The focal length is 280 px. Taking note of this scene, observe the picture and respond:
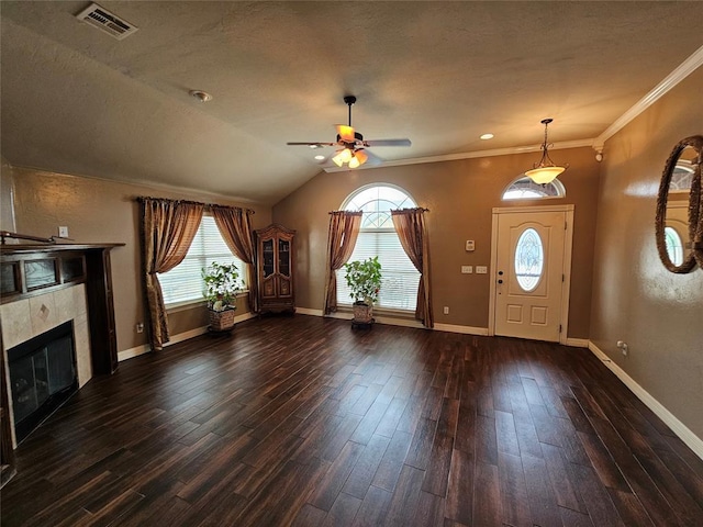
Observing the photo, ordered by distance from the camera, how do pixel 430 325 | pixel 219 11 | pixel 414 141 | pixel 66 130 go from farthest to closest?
pixel 430 325
pixel 414 141
pixel 66 130
pixel 219 11

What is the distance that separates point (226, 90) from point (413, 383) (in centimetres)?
355

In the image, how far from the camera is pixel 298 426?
2383 mm

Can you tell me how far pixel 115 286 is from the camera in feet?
12.2

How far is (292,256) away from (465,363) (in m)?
3.90

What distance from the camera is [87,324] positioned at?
3270mm

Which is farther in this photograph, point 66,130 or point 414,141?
point 414,141

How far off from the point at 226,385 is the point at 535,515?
2801mm

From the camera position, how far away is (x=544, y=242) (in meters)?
4.35

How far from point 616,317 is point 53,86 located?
6.07 meters

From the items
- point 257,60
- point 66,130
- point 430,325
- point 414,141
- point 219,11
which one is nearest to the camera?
point 219,11

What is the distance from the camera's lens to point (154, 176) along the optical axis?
3.88 m

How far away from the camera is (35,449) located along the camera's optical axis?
212 centimetres

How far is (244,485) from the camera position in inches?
71.1

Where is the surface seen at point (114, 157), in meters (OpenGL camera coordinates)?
(-2.74, 1.23, -3.28)

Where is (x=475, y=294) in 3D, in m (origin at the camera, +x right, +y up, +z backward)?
(2.09, -0.53, -4.78)

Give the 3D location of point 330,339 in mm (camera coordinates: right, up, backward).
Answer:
(-344, -1225, -4539)

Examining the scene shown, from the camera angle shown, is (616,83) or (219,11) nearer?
(219,11)

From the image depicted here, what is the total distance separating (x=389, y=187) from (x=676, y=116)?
3.59m

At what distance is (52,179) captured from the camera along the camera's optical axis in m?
3.15

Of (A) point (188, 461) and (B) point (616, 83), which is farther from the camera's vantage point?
(B) point (616, 83)

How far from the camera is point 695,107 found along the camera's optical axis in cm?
223

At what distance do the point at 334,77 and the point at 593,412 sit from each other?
3.82 meters
